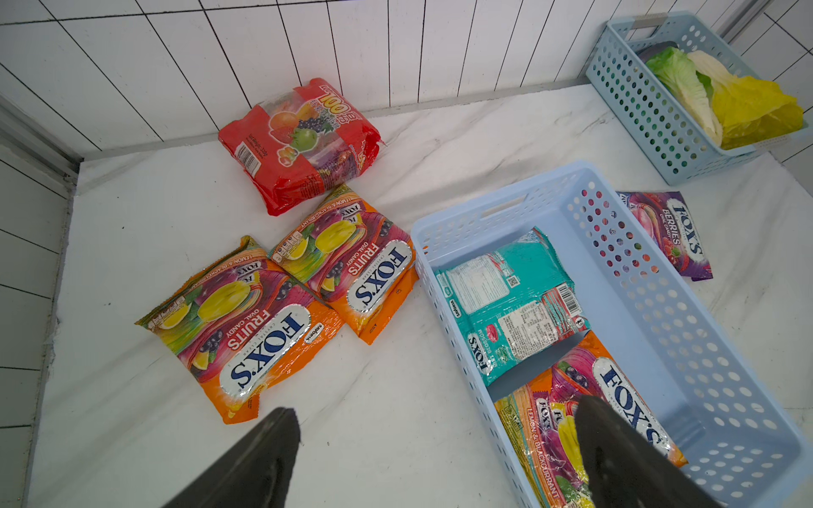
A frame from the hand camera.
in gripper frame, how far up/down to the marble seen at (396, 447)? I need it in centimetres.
down 21
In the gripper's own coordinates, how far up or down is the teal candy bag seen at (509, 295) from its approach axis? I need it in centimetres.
down 10
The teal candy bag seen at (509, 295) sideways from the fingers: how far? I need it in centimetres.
right 10
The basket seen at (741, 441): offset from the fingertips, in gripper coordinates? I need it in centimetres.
right 32 / down 19 / forward 11
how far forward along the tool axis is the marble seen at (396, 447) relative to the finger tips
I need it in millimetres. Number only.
114
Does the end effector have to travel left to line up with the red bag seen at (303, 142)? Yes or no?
Yes.
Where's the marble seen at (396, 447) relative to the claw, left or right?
left
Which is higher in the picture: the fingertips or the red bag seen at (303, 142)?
The red bag seen at (303, 142).
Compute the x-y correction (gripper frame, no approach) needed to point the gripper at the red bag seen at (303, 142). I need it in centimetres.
left 14 / up 5
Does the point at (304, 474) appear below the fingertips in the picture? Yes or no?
Yes.
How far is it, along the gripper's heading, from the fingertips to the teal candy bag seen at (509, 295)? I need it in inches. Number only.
8
